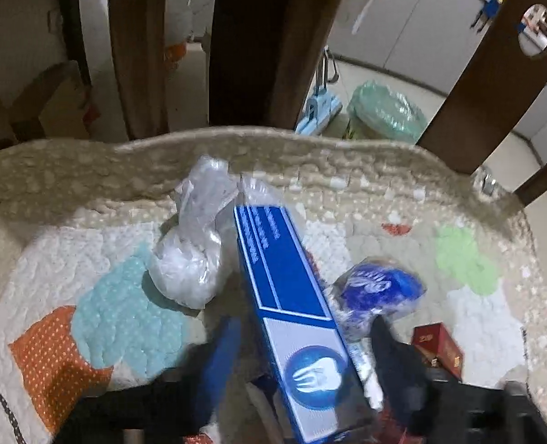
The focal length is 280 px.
**Question:** The spot at (x=348, y=75) or the blue toothpaste box seen at (x=294, y=309), which one's closer?
A: the blue toothpaste box seen at (x=294, y=309) B: the spot at (x=348, y=75)
**Answer:** A: the blue toothpaste box seen at (x=294, y=309)

**Question:** So how far away from us is the spot at (x=96, y=206) in this picture?
A: 428 mm B: 202 mm
**Answer:** B: 202 mm

**Question:** What's the distance from my viewpoint to the spot at (x=317, y=332)?
A: 107 mm B: 49 mm C: 73 mm
**Answer:** A: 107 mm

**Question:** Roughly how far is the blue toothpaste box seen at (x=294, y=309) from the spot at (x=103, y=309) in the actual scene?
A: 140 mm B: 82 mm C: 48 mm
**Answer:** A: 140 mm

**Question:** If I'm looking through this camera, how far away is the spot at (x=321, y=151)?
A: 578 mm B: 216 mm C: 944 mm D: 353 mm
**Answer:** B: 216 mm

**Question:** Given the spot at (x=103, y=309) and the spot at (x=416, y=164), return the one farther from the camera.
A: the spot at (x=103, y=309) B: the spot at (x=416, y=164)
**Answer:** B: the spot at (x=416, y=164)

**Question:** Quick sanity check: the spot at (x=273, y=161) more than 400 mm out from the camera?
A: No B: Yes
**Answer:** A: No

